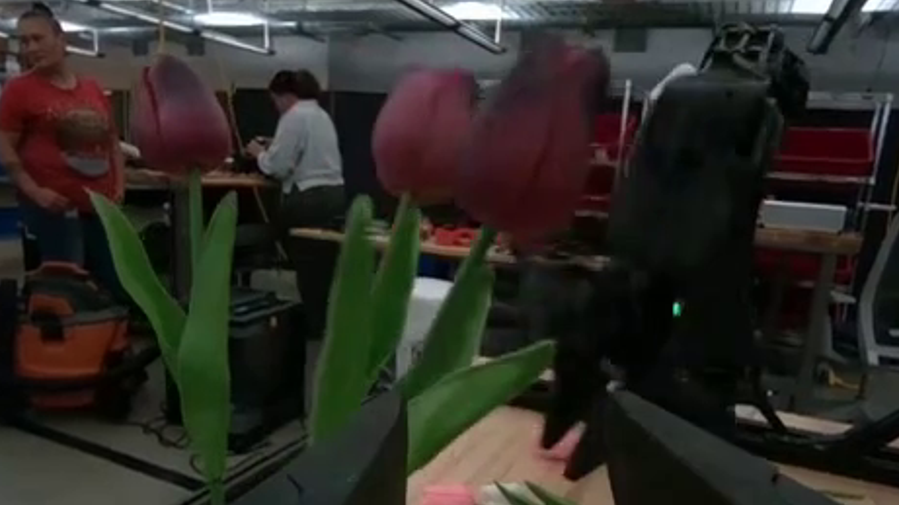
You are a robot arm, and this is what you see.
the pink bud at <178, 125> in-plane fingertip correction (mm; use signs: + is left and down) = [+113, -42]
